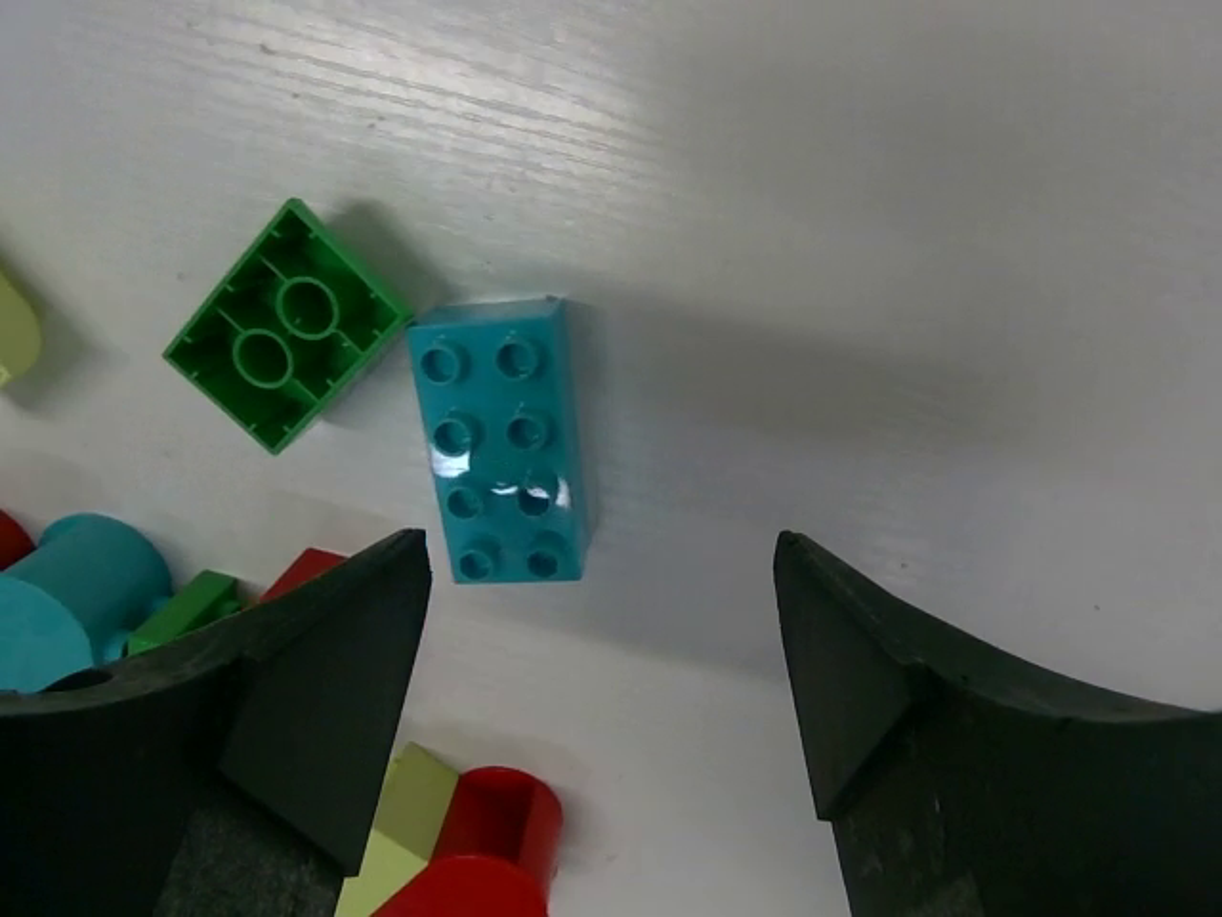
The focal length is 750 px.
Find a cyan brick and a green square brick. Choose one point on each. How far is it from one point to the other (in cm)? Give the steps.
Cyan brick: pixel (506, 469), depth ≈ 16.6 cm
Green square brick: pixel (287, 325), depth ≈ 15.4 cm
Gap across the image ≈ 5.3 cm
Depth gap = 16.6 − 15.4 = 1.2 cm
Total distance = √(gap across the image² + depth gap²) = √(5.3² + 1.2²) = 5.4 cm
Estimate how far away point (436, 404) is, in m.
0.162
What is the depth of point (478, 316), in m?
0.160
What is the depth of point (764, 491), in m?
0.186
